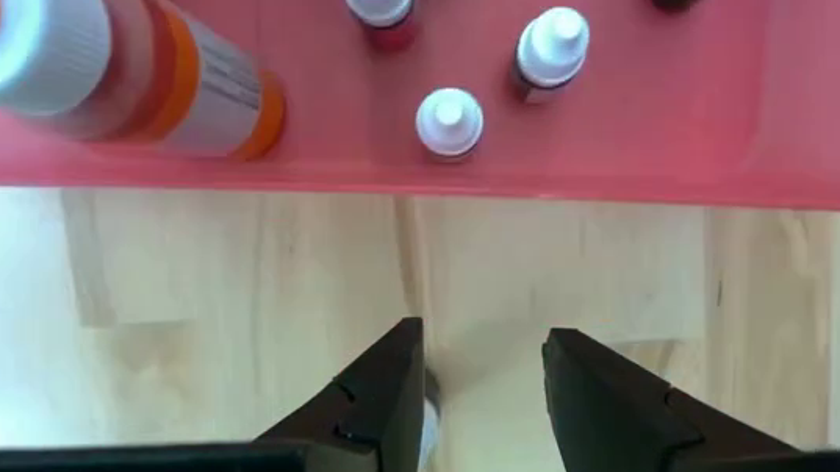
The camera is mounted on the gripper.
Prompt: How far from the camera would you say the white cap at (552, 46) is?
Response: The depth is 12.4 cm.

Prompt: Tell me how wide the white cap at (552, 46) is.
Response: 1.7 cm wide.

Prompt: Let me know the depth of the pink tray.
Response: I'd say 16.5 cm.

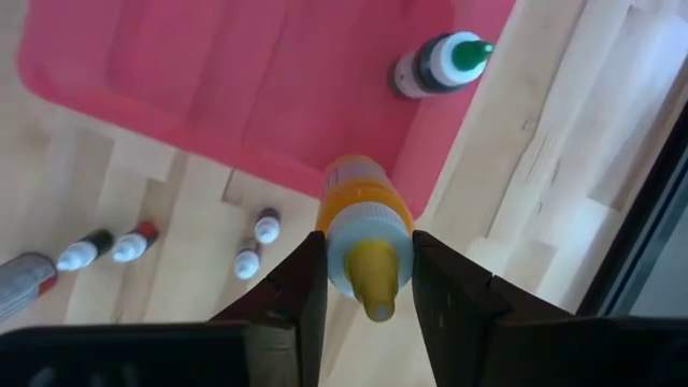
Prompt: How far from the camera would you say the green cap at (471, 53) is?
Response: The depth is 18.0 cm.

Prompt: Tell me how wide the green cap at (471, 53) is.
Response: 1.4 cm wide.

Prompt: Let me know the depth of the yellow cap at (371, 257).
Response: I'd say 9.1 cm.

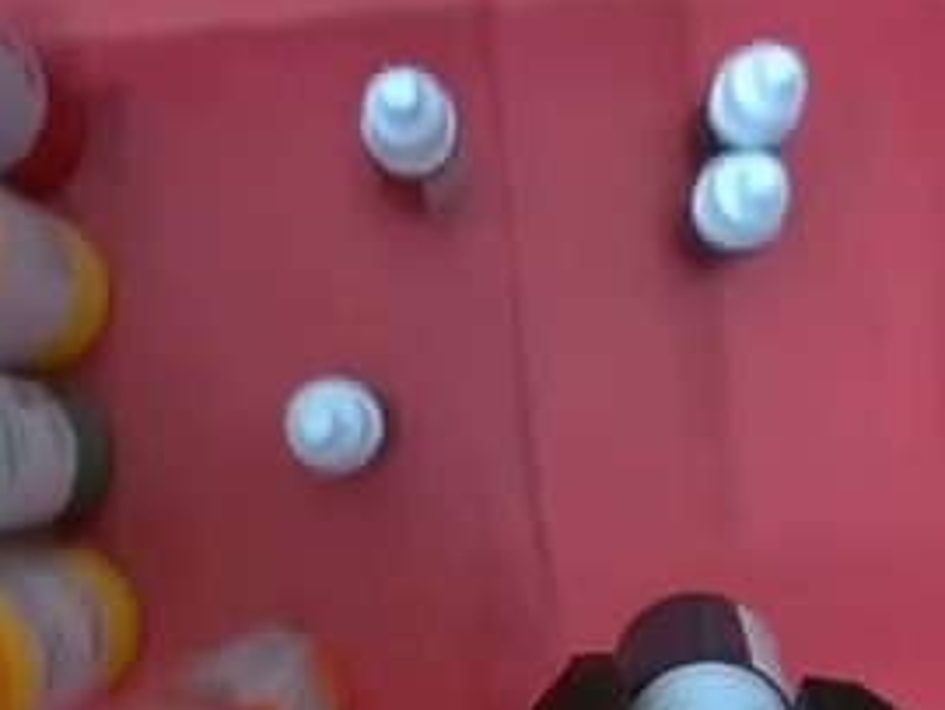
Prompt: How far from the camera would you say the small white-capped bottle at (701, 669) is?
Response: The depth is 10.1 cm.

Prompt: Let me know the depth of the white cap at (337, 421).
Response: I'd say 20.5 cm.

